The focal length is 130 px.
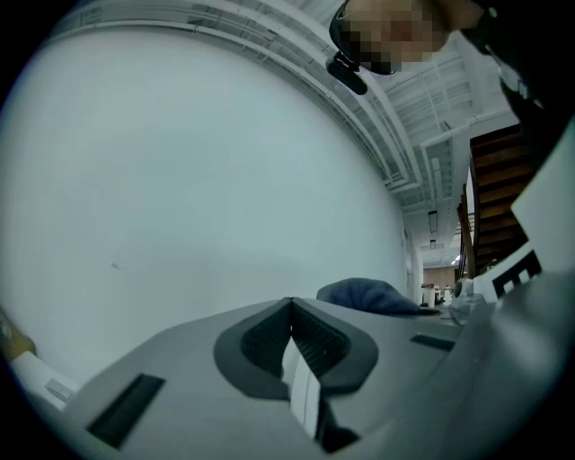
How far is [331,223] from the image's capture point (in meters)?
0.650

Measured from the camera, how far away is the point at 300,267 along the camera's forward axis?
1.597 ft

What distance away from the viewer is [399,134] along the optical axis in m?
0.906

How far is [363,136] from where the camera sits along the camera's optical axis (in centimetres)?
110.7

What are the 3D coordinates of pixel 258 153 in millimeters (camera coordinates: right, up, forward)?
(-113, 299, 471)

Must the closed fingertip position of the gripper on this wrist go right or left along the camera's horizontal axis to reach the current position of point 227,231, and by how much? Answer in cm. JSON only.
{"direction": "left", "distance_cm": 17.7}

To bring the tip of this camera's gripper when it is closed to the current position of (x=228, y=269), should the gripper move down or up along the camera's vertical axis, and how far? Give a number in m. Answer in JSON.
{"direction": "down", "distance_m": 0.050}

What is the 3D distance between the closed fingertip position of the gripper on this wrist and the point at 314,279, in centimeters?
44.1

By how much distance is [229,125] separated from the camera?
417 millimetres

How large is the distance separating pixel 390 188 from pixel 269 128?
1872mm

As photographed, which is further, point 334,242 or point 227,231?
point 334,242

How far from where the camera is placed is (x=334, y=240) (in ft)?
2.092

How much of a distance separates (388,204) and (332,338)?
1.924 meters

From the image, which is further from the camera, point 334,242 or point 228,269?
point 334,242

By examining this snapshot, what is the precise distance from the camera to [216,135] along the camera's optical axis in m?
0.384

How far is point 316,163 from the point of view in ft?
2.219

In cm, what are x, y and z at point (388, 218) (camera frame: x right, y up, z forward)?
(114.7, 14.3, 133.8)

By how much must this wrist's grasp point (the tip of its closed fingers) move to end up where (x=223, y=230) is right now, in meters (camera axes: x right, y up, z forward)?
(-0.187, 0.056, 0.246)

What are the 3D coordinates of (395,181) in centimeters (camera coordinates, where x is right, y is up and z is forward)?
(146.3, 67.1, 149.8)

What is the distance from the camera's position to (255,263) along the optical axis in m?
0.392

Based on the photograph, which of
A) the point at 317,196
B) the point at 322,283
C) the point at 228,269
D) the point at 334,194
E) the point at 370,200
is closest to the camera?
the point at 228,269

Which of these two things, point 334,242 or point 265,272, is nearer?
point 265,272

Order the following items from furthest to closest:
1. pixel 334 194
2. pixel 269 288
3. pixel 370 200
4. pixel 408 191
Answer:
pixel 408 191
pixel 370 200
pixel 334 194
pixel 269 288

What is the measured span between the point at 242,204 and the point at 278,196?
147mm

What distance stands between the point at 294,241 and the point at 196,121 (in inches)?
22.15

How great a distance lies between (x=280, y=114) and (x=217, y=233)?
0.698 m

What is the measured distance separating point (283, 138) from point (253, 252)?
1.764ft
